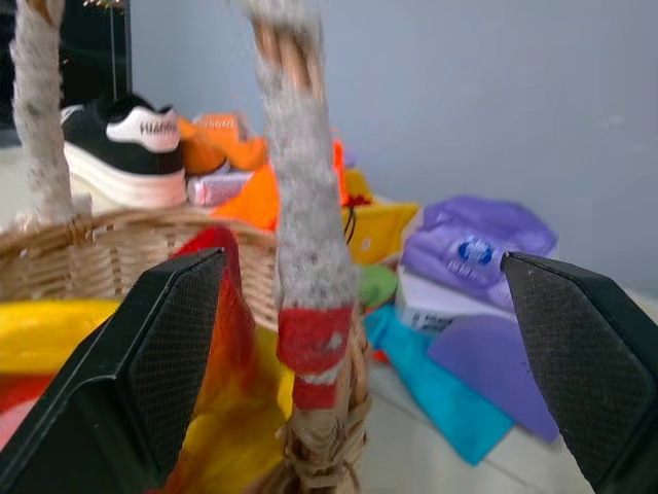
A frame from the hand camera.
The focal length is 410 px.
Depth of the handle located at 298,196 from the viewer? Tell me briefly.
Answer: 3.3 inches from the camera.
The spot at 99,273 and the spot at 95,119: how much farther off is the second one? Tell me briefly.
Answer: Something like 9.2 inches.
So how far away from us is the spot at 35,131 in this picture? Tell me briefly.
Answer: Maybe 7.2 inches.
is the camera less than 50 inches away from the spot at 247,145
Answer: Yes
